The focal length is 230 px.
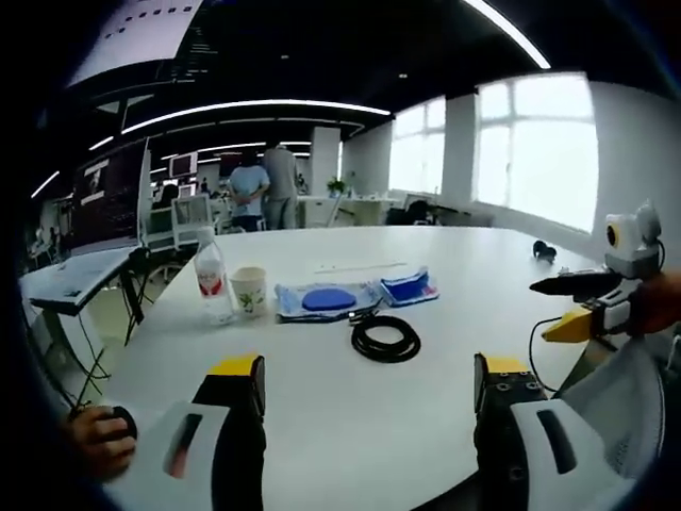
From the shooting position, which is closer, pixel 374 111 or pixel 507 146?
pixel 507 146

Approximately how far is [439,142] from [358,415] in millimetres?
3912

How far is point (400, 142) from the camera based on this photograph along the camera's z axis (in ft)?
13.601

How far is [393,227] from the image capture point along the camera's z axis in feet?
4.262

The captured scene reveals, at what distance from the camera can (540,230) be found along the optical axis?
1.889 meters

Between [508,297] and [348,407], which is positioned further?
[508,297]

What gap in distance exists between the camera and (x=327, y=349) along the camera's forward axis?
33.2 cm

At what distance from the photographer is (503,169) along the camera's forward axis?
2239mm

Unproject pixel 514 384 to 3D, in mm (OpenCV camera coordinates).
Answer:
(64, 51, 68)

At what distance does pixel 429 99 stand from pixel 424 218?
7.819ft

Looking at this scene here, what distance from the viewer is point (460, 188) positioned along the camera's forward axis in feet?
9.656

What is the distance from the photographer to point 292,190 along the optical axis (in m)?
2.615

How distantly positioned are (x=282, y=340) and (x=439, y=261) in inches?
23.71

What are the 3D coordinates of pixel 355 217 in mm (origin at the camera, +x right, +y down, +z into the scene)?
(-108, -814, 4011)

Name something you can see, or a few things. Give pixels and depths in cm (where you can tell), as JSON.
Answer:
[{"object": "monitor stand", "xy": [133, 256]}, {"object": "paper cup", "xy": [249, 291], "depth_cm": 36.5}, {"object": "coiled black cable", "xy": [385, 338]}, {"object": "clear water bottle", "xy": [211, 279]}, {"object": "clear pack", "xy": [319, 299]}, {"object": "white round table", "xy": [351, 426], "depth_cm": 20.5}]

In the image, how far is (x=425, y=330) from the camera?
0.389m

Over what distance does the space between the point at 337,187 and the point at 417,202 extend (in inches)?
61.88

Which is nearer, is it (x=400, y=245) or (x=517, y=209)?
(x=400, y=245)
